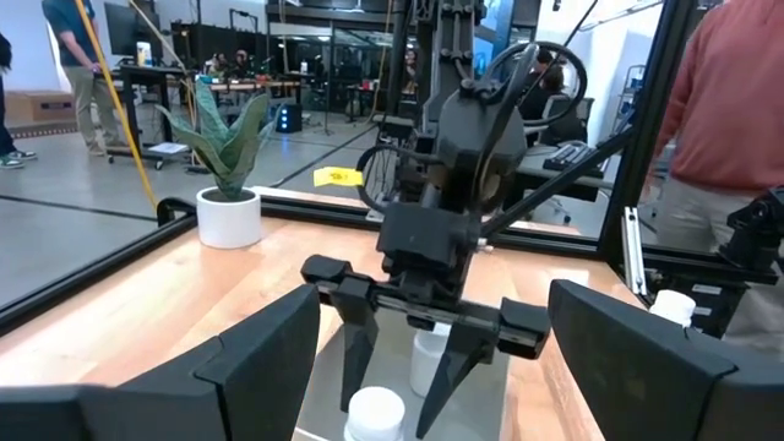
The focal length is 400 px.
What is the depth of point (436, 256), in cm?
24.4
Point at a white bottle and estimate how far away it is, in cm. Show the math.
Location: (376, 408)
Edge pixels: (348, 414), (403, 414)
Apparent size = 403 − 348 = 55 px
True size ≈ 3.5 cm
Depth = focal length × true size ÷ apparent size = 400 × 3.5 ÷ 55 = 25.5 cm
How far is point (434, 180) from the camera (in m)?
0.30
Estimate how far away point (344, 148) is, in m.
4.51
